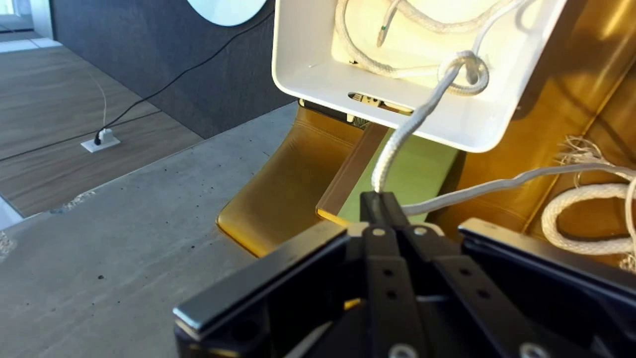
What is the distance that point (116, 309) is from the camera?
1.709ft

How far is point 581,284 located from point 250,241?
0.442 meters

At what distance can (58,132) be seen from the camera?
163.3cm

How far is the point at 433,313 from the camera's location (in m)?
0.092

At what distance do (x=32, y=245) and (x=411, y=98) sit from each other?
615 millimetres

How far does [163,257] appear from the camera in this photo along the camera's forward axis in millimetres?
607

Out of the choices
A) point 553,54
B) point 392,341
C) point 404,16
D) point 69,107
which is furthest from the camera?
point 69,107

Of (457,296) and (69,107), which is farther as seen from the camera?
(69,107)

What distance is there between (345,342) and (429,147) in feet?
1.654

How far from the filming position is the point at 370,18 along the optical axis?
0.542 metres

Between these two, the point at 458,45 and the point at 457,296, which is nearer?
the point at 457,296

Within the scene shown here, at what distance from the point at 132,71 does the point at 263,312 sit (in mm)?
2228

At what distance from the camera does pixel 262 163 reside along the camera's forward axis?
0.877 metres

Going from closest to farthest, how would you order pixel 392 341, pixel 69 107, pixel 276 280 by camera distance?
pixel 392 341 → pixel 276 280 → pixel 69 107

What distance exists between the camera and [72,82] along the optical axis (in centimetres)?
196.1

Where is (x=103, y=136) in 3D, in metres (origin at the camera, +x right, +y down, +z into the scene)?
(-0.984, -0.192, 1.679)

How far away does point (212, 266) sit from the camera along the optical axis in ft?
2.032

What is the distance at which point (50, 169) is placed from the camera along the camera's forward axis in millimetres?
1454

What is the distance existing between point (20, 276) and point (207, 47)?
134.2 cm

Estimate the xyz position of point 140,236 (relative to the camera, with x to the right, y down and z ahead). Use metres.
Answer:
(-0.303, 0.100, 0.626)

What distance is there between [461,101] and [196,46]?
1476mm

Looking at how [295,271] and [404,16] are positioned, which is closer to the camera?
[295,271]

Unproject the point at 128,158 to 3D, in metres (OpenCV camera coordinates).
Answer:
(-0.835, -0.090, 1.616)
